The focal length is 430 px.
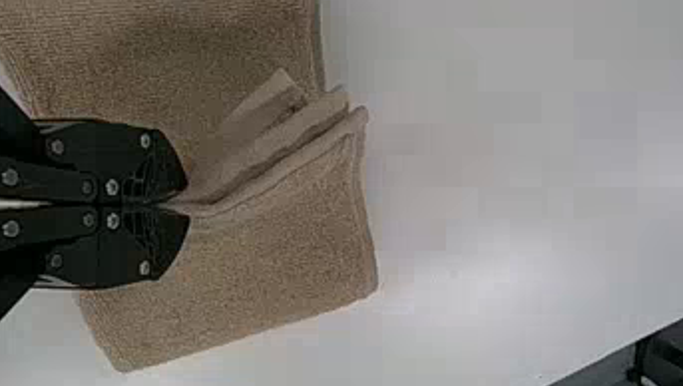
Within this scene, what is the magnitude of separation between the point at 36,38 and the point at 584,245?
45.4 cm

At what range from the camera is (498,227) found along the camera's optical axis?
378 mm

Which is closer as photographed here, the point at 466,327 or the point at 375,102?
the point at 375,102

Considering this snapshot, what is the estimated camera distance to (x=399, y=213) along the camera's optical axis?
13.61 inches

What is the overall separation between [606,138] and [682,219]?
0.471ft

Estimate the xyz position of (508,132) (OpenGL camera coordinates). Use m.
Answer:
(0.138, 0.050, -0.360)

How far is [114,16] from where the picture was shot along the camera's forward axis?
0.774ft

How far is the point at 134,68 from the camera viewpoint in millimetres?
251

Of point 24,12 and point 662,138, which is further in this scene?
point 662,138

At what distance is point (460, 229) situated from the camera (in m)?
0.367

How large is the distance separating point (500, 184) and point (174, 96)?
0.868ft

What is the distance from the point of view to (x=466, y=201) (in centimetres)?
36.2

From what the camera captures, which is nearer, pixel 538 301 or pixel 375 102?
pixel 375 102

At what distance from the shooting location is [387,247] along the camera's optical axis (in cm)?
34.9

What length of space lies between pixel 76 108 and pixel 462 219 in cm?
29.0

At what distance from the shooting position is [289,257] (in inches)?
11.59

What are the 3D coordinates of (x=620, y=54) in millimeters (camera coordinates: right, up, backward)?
(239, 119, -376)
